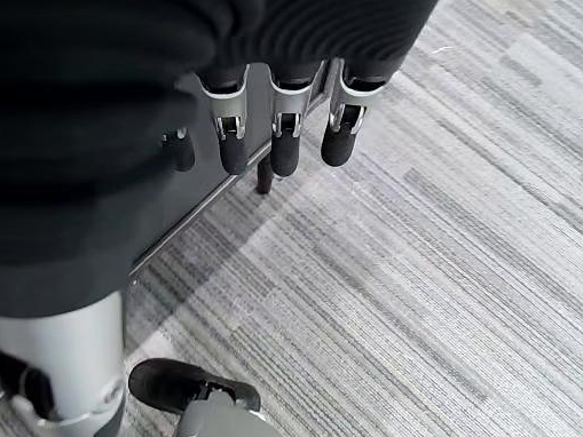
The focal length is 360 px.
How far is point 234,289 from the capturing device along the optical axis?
0.556 metres

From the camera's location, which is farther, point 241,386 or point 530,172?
point 530,172

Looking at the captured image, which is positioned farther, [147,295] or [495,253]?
[495,253]

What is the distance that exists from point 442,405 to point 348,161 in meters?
0.411

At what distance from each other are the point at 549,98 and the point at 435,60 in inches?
8.46

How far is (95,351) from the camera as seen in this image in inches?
2.66

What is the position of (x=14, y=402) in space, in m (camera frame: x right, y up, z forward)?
(-0.057, -0.037, 0.066)

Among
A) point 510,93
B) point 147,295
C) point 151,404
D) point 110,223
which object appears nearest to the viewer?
point 110,223

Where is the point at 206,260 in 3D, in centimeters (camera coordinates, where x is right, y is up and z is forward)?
(-13.7, -6.7, 56.8)

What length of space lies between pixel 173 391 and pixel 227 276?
18.6 cm

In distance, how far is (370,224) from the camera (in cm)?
61.9

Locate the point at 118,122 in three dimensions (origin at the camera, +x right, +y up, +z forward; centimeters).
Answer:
(-2.5, 1.4, 5.3)

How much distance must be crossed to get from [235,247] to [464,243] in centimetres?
37.4

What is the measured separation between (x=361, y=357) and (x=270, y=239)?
9.04 inches

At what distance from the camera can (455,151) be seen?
682 millimetres

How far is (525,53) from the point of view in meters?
0.768

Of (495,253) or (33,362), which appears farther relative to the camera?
(495,253)

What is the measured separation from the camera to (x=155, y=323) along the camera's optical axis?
1.722 feet

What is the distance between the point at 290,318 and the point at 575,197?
0.528 m

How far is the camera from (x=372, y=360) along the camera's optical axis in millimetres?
541

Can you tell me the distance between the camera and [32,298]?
55 millimetres

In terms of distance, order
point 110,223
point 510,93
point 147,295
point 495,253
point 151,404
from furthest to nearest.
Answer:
point 510,93 → point 495,253 → point 147,295 → point 151,404 → point 110,223

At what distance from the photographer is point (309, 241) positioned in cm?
59.7
